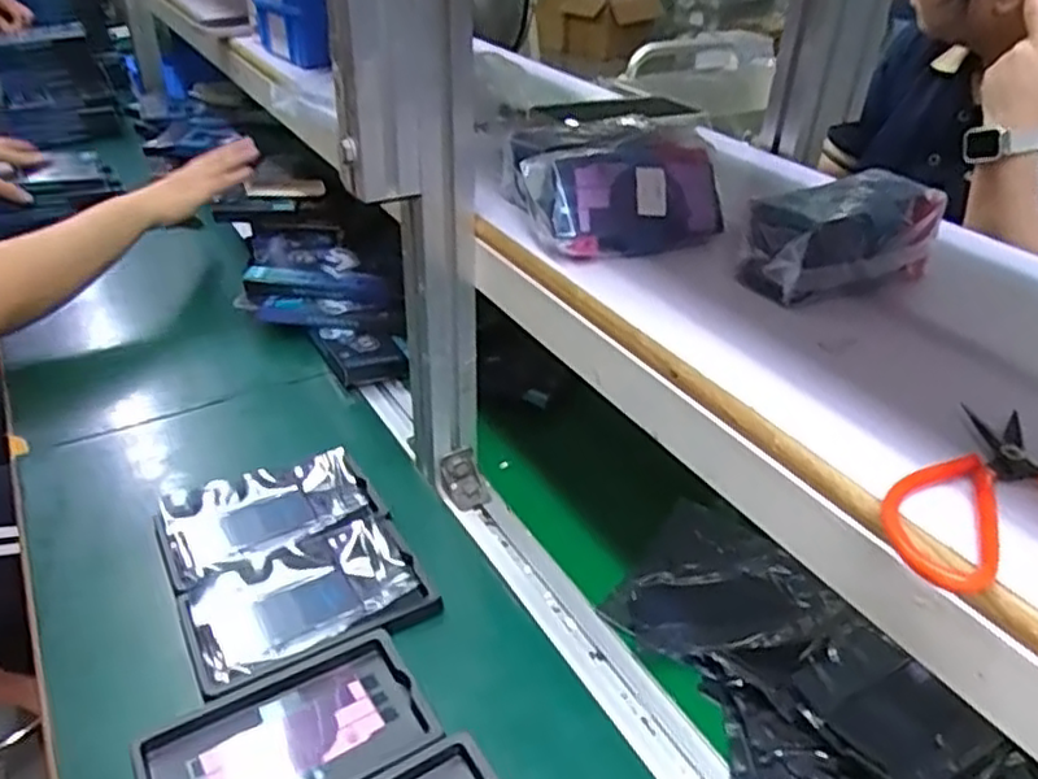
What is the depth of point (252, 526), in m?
0.62
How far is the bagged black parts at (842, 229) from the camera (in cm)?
49.3
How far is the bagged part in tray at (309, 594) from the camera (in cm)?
56.7
